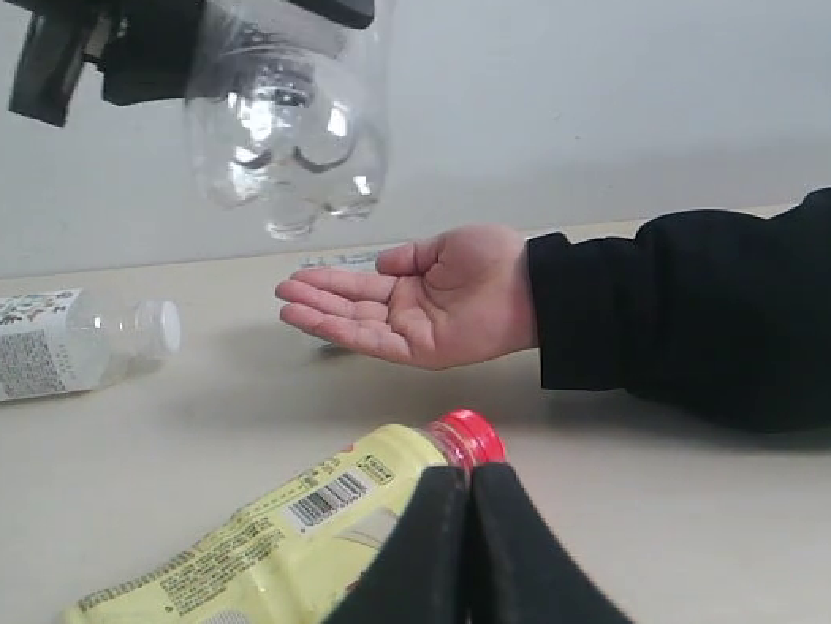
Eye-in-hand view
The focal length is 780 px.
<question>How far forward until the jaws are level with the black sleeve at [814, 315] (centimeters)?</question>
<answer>~22.7 cm</answer>
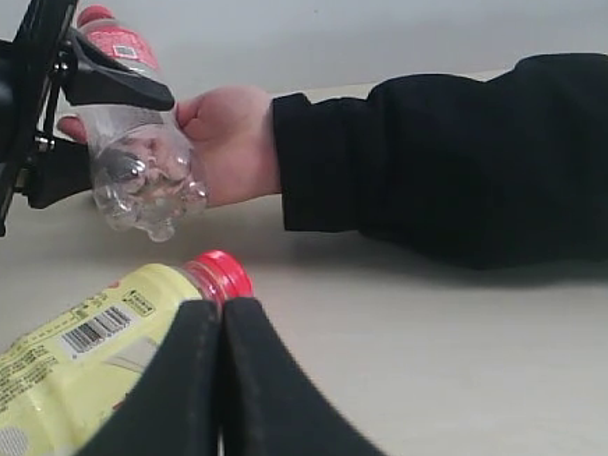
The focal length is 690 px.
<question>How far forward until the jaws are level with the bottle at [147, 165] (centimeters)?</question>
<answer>~24.0 cm</answer>
